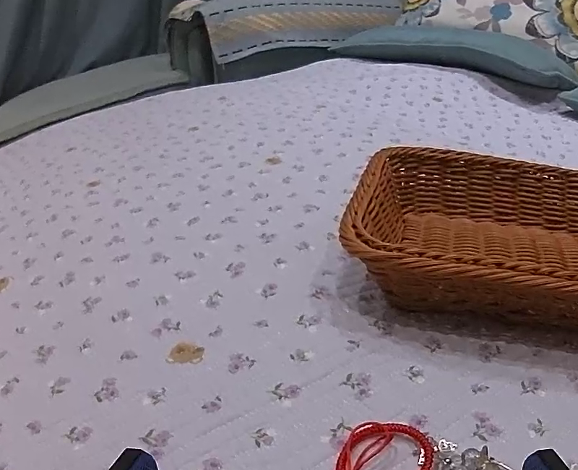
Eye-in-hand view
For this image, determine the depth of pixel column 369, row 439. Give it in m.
0.194 m

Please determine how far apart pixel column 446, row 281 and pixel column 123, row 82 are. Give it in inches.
55.8 in

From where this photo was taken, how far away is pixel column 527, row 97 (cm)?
80.2 cm

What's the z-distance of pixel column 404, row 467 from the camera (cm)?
17.9 cm

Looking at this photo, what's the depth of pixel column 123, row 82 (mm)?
1377 mm

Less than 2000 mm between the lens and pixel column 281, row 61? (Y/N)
Y

